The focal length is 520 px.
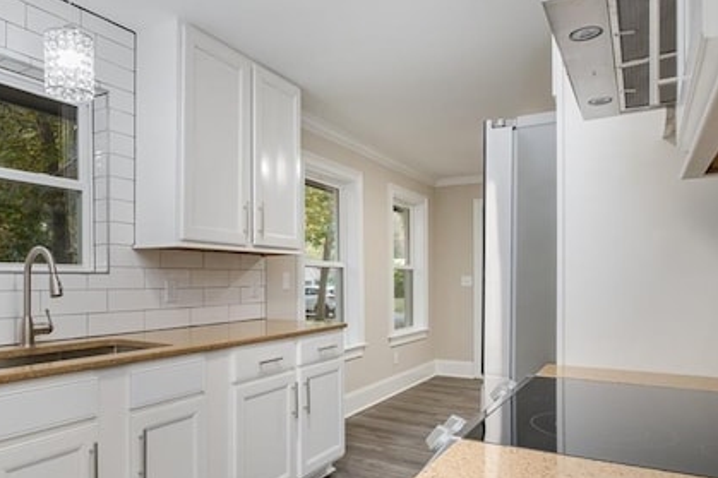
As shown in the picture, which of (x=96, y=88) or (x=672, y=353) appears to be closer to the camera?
(x=672, y=353)

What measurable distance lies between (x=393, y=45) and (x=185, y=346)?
5.89 ft

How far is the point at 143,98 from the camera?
247cm

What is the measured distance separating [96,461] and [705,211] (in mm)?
1980

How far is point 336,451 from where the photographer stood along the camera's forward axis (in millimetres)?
2934

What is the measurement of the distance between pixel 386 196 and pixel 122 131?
3038 mm

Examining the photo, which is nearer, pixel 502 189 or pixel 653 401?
pixel 653 401

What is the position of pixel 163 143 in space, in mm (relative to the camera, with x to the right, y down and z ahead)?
(-910, -440, 2389)

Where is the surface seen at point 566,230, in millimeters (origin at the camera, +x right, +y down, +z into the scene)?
(653, -21, 1752)

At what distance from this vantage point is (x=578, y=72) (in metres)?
1.08

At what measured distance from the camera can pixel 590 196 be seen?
67.7 inches

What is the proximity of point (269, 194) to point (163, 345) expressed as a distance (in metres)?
1.17

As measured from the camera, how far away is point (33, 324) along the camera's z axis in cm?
191

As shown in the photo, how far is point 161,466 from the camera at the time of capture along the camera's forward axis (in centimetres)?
183

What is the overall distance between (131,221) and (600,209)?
1959 mm

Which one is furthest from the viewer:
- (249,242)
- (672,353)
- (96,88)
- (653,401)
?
(249,242)

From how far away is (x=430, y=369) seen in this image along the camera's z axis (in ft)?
19.9

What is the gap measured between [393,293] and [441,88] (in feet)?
7.73

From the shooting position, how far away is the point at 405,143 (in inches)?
184

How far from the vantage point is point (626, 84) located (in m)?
1.14

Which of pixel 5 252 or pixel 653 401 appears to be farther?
pixel 5 252

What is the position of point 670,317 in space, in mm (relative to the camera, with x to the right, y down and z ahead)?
(883, 231, 1579)

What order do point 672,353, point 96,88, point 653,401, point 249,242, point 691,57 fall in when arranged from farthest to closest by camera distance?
point 249,242 → point 96,88 → point 672,353 → point 653,401 → point 691,57
